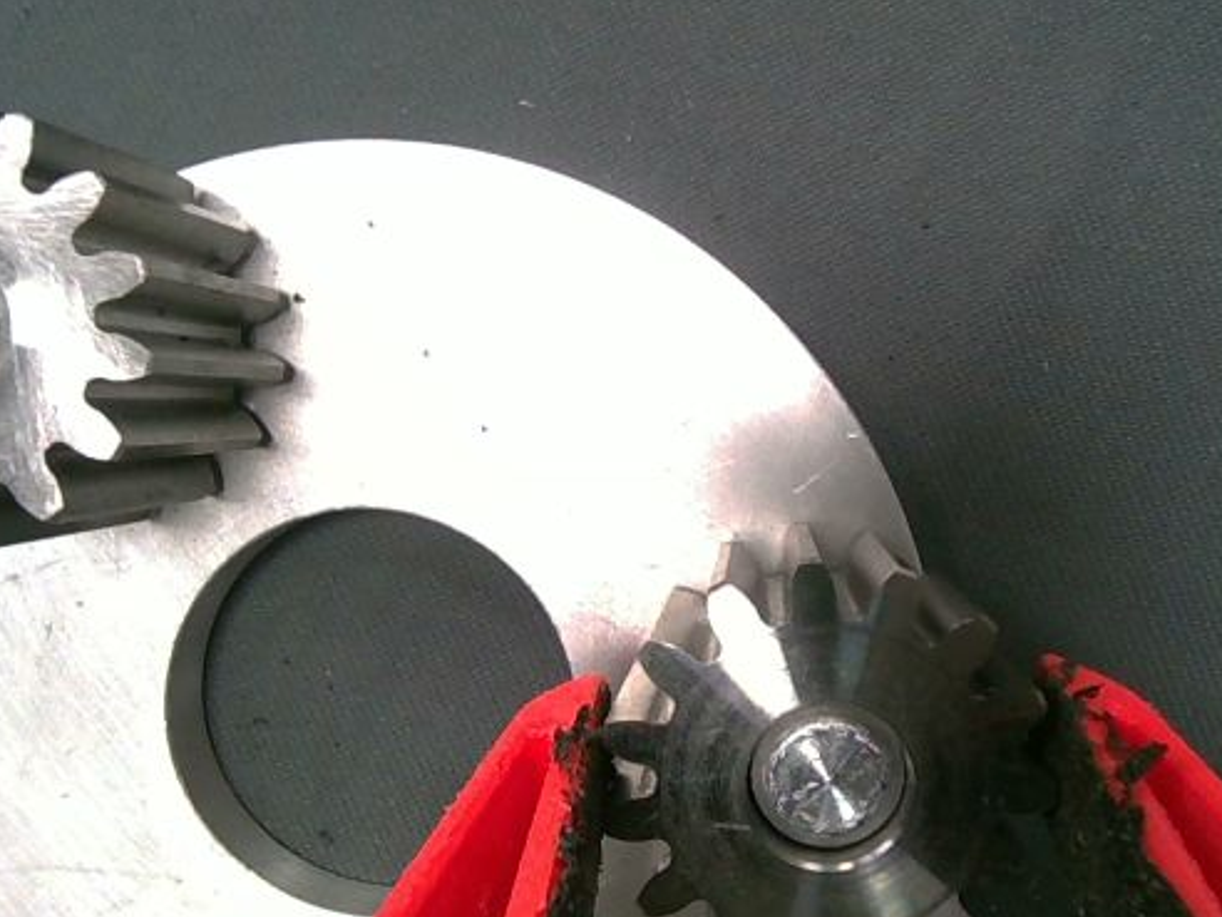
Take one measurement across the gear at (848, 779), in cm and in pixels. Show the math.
Real span ≈ 3.5 cm
Opposite edges: (630, 678), (981, 841)
Span in the image = √((981 − 630)² + (841 − 678)²) = 387 px
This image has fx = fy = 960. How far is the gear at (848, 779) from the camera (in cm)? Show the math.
Depth = focal length × real span / span in the image = 960 × 3.5 / 387 = 8.7 cm
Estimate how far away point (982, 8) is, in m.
0.12
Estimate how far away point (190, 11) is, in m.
0.12
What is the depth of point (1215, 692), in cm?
12.2
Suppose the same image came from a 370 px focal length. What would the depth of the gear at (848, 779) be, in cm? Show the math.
Depth = focal length × real span / span in the image = 370 × 3.5 / 387 = 3.3 cm
